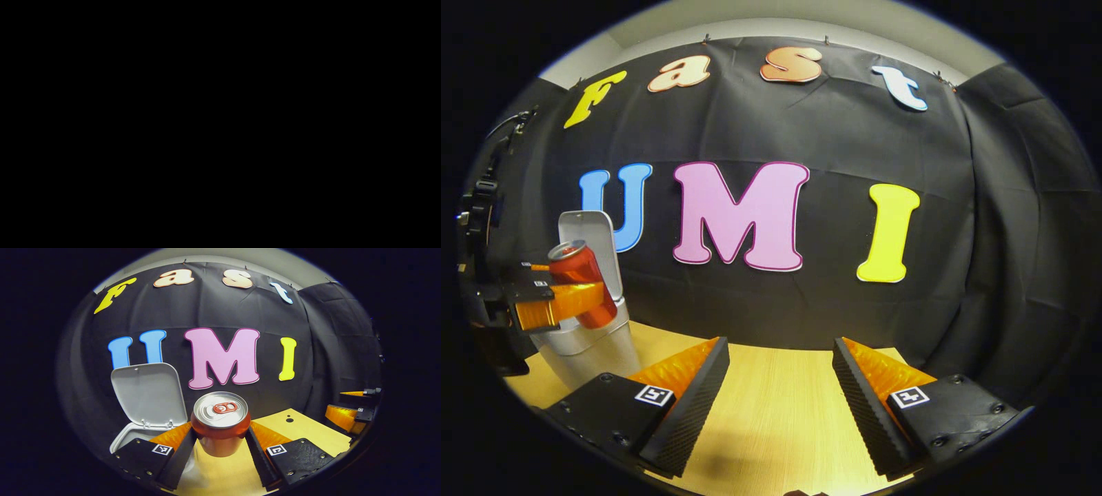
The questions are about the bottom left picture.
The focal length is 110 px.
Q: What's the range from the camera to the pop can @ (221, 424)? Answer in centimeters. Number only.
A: 9.3
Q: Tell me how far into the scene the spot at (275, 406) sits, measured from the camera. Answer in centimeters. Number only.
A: 65.5
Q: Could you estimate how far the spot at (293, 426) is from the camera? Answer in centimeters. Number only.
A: 51.1
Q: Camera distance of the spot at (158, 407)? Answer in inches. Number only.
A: 9.3
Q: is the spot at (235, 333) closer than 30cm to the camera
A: No
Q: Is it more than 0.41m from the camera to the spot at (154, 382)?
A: No
